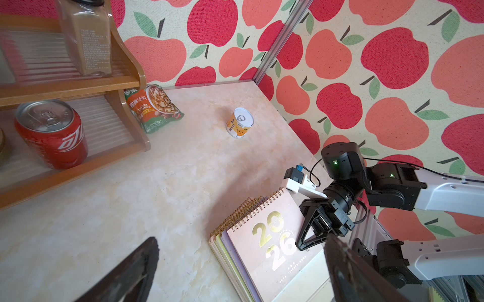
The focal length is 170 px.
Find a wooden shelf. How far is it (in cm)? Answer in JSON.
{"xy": [78, 85], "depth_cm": 23.0}
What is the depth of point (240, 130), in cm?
53.4
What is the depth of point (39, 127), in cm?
22.0
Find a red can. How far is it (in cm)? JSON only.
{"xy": [53, 133], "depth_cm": 22.7}
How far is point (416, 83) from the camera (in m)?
0.53
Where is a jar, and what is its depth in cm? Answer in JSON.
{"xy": [87, 39], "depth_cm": 21.6}
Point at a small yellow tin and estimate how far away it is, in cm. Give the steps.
Position in the image: (240, 125)
Edge pixels: (232, 136), (247, 110)
Apparent size = √((247 - 232)² + (136 - 110)²) = 30 px
Actual size ≈ 9.4 cm
Depth = focal length · actual size / apparent size = 170 · 9.4 / 30 = 53.3 cm
